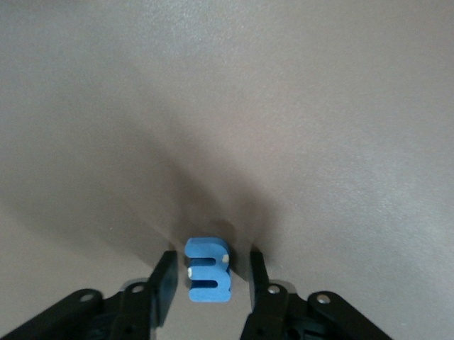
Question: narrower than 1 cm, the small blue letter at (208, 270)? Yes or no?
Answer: no

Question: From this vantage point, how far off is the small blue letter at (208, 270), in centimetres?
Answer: about 14.8 cm

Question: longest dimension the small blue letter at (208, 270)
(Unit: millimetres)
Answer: about 37 mm

